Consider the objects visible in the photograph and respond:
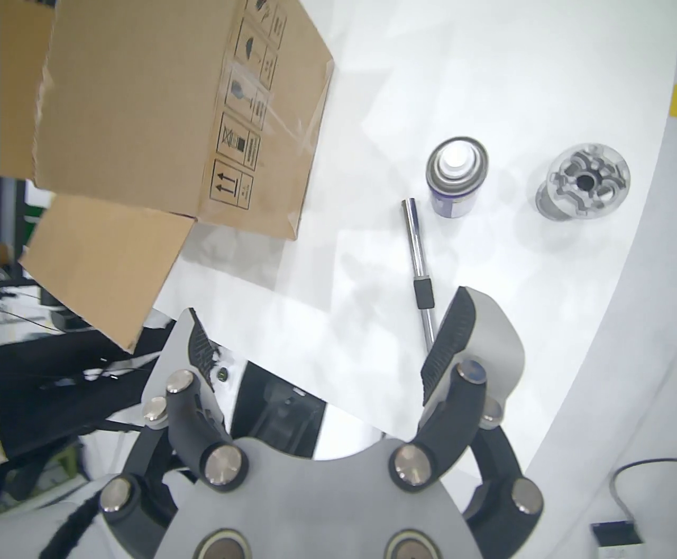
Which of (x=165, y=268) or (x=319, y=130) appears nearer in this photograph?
(x=165, y=268)

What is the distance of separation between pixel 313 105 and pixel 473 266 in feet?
0.900

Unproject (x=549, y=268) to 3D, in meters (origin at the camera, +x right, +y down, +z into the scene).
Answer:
(0.225, -0.014, 0.240)

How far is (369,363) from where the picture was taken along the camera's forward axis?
12.89 inches

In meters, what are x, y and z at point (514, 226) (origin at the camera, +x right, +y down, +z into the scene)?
(0.196, -0.058, 0.250)

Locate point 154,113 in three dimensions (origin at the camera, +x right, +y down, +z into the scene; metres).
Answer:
(-0.112, -0.111, 0.158)

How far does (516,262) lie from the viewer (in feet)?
0.827

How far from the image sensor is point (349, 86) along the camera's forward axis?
0.314 metres

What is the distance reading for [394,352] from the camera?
31.2 cm

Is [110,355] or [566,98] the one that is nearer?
[566,98]

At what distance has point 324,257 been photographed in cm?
34.6

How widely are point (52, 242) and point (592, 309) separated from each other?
1.951 feet

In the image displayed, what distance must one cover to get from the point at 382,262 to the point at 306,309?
12.6cm

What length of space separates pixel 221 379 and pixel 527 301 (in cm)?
83.6

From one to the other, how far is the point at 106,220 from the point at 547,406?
50.1 centimetres

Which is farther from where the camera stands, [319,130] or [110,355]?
[110,355]

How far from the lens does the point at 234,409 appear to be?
774mm

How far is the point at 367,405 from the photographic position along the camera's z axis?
33.2 centimetres

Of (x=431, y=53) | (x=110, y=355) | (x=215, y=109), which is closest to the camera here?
(x=215, y=109)

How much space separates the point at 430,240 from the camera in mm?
287

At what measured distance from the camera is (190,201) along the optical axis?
0.655ft

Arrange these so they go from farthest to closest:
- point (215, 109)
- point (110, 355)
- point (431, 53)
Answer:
1. point (110, 355)
2. point (431, 53)
3. point (215, 109)

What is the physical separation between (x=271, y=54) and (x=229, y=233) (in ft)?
0.863
